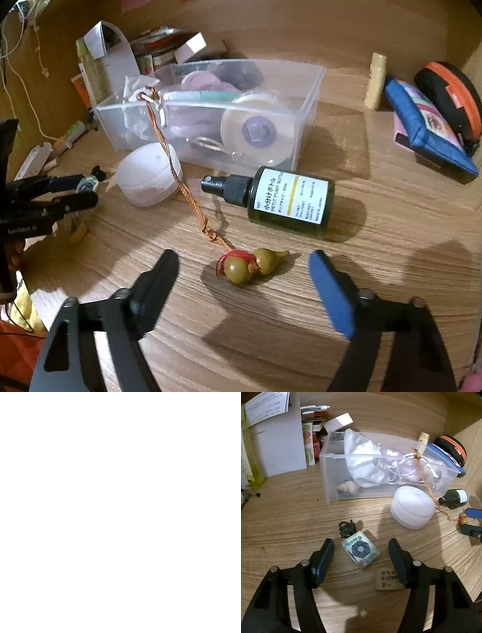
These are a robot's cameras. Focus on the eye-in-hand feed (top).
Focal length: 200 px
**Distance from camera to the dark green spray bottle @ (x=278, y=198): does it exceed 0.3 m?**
No

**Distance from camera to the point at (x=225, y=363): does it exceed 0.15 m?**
No

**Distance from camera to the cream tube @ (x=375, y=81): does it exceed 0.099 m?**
Yes

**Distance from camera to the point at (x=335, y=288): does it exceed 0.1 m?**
No

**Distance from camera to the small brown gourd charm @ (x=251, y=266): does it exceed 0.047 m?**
Yes

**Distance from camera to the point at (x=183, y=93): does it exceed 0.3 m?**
No

